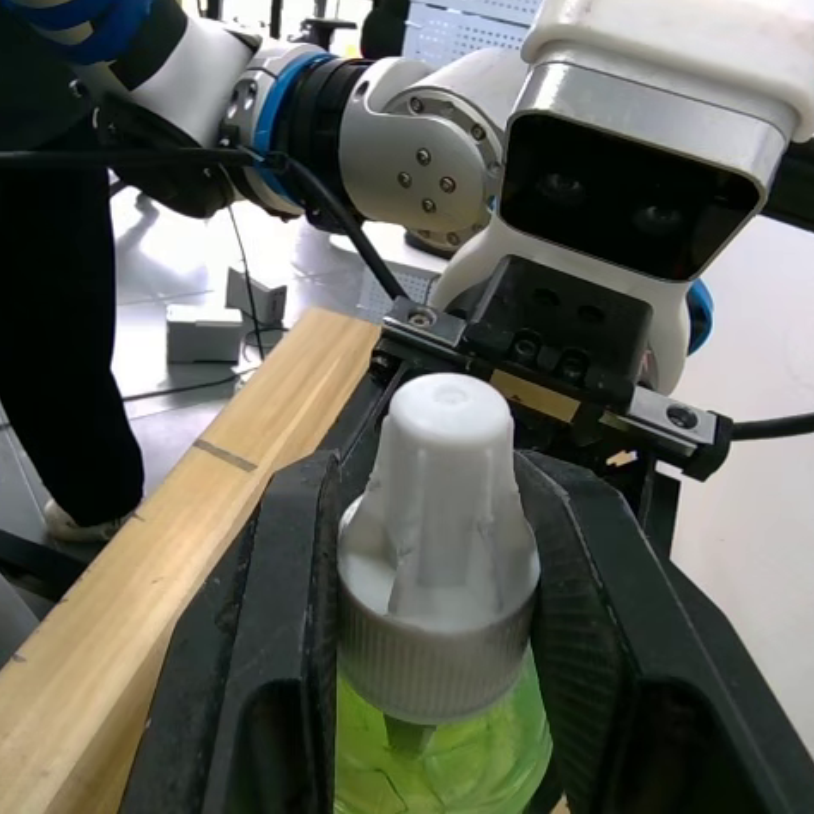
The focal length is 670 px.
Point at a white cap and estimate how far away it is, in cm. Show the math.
Pixel: (435, 543)
Edges: (438, 375), (438, 722)
Size in pixels = 722 - 375 = 347 px
Real size ≈ 4.4 cm
Depth = focal length × real size / size in pixels = 670 × 4.4 / 347 = 8.5 cm
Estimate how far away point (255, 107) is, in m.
0.264
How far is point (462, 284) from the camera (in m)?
0.161
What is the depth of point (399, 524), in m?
0.081
